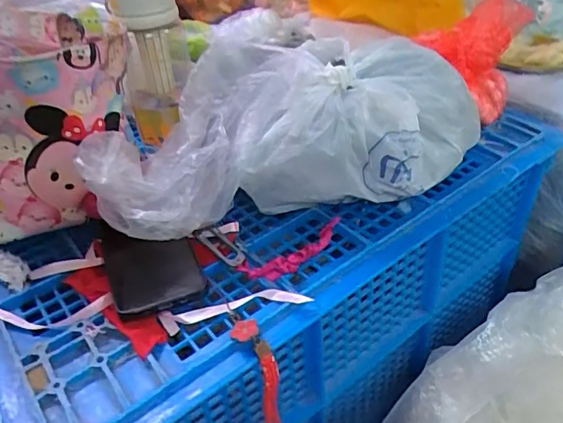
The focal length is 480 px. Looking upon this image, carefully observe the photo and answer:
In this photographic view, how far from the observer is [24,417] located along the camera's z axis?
0.355m

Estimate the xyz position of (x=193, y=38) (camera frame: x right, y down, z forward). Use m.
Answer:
(-0.136, -0.266, 0.746)

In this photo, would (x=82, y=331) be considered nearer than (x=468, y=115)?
Yes

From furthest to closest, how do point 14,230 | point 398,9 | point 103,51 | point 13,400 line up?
point 398,9 → point 14,230 → point 103,51 → point 13,400

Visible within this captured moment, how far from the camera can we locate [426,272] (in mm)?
539

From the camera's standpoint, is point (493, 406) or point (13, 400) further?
point (493, 406)

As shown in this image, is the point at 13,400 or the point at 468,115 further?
the point at 468,115

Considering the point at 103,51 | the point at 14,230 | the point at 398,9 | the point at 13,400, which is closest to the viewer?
the point at 13,400

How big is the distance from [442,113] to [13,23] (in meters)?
0.432

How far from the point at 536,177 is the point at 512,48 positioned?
24.9 cm

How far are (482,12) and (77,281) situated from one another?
1.855 feet

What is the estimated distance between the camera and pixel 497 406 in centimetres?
49.4

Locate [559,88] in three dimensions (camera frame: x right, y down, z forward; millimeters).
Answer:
(377, -167, 657)

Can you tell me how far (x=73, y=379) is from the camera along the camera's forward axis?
0.368 m

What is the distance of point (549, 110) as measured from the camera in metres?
0.618

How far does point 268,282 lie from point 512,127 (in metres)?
0.406

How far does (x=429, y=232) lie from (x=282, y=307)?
0.172 m

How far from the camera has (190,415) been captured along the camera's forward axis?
0.382 metres

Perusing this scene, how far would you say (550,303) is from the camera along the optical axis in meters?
0.498

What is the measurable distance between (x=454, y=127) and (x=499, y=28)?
245 millimetres

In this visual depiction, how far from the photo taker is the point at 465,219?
1.785 feet

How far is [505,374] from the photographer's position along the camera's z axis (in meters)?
0.485

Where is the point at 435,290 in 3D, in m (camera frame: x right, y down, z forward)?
(0.180, 0.092, 0.568)
